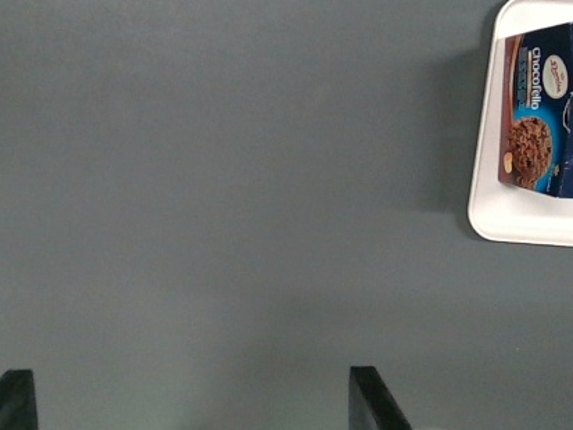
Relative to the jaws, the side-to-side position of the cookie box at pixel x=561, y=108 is 29.7cm to the right.
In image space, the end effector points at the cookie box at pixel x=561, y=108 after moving up.
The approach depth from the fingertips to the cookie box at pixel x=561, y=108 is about 30.5cm.
